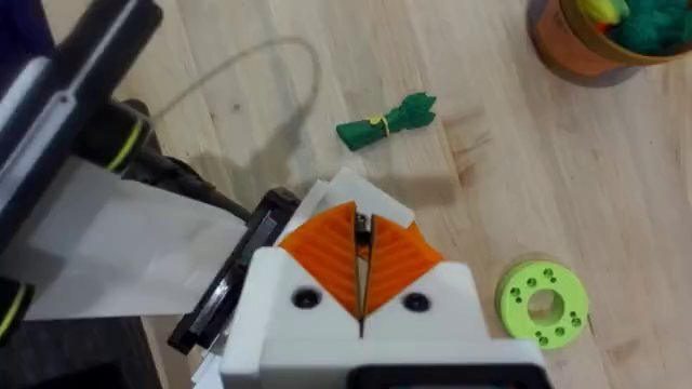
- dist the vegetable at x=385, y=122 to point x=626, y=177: 10.5 inches
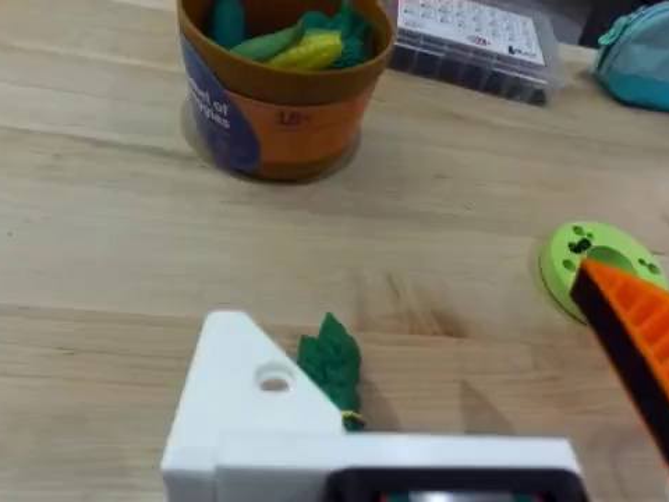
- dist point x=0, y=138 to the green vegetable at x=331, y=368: 10.8 inches
